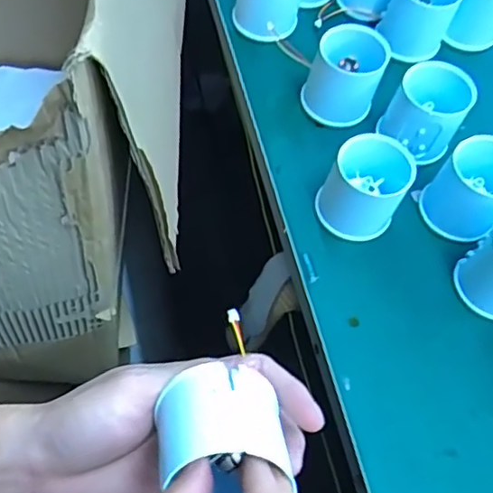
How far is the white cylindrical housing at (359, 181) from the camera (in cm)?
42.2
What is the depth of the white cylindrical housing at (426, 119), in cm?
44.8
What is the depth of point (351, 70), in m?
0.442
